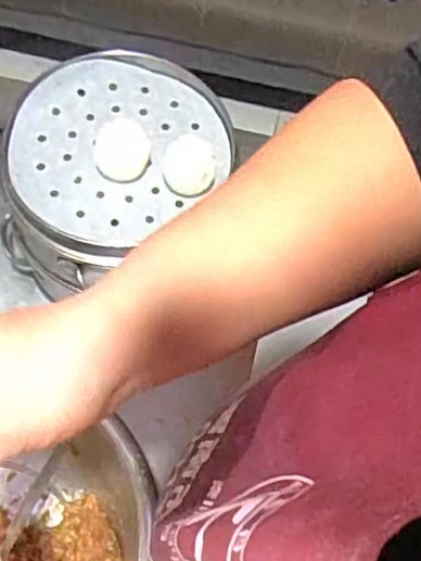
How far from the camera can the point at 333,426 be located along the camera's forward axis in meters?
0.254

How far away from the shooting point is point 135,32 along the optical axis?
169.1 centimetres

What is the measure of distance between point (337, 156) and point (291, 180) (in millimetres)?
24

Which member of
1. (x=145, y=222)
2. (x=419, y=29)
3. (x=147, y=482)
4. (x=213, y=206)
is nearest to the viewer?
(x=213, y=206)

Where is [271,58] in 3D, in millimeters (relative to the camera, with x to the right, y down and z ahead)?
(132, -478, 1623)

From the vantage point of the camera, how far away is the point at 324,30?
1.518 m

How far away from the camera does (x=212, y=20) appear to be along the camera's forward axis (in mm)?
1585

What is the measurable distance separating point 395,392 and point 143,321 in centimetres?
11.2

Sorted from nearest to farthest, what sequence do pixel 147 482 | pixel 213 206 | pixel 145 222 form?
pixel 213 206, pixel 147 482, pixel 145 222

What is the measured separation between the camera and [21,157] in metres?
0.556

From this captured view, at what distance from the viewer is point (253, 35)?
1576mm

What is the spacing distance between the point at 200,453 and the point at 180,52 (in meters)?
1.468

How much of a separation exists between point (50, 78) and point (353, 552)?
1.728 feet

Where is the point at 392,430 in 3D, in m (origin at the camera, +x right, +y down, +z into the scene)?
(0.061, 0.051, 0.223)

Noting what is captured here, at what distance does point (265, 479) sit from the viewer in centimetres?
27.9

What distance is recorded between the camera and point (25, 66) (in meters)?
1.975

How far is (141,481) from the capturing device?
0.463m

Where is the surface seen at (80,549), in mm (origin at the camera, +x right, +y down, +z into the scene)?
(-103, 215, 507)

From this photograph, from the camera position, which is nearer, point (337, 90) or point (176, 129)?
point (337, 90)

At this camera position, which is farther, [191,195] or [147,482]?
[191,195]

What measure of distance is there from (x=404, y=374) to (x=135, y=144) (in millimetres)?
389

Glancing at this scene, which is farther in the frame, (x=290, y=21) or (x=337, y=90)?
(x=290, y=21)

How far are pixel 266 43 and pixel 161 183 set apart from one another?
44.71 inches
